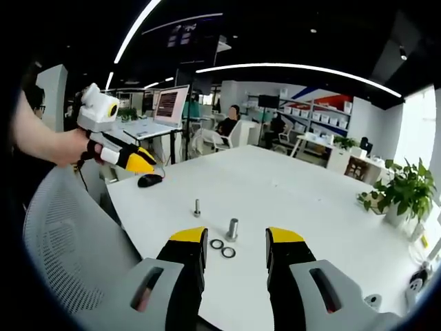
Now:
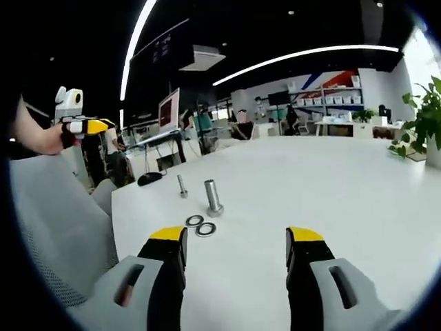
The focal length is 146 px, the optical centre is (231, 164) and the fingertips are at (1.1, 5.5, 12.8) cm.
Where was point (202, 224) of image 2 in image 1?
[224, 248]
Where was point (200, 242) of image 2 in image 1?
[223, 263]
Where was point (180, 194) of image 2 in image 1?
[194, 213]
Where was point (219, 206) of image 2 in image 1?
[235, 235]
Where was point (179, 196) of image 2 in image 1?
[191, 214]
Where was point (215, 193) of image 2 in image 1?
[236, 228]
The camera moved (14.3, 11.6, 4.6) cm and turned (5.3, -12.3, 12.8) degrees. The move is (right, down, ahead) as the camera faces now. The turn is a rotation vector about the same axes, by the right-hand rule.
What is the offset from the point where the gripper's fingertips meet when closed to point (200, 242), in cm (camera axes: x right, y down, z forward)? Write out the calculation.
In image 1: (223, 263)
Lens distortion: too large to triangulate
Depth: about 18.7 cm
Right of the camera: about -4.5 cm
Down from the camera: about 11.4 cm
From the fingertips = (right, down, depth) - fingertips = (-4.5, 11.4, 18.7) - (1.1, 5.5, 12.8) = (-5.6, 5.9, 5.9) cm
If I closed now, would that point be between the fingertips? no
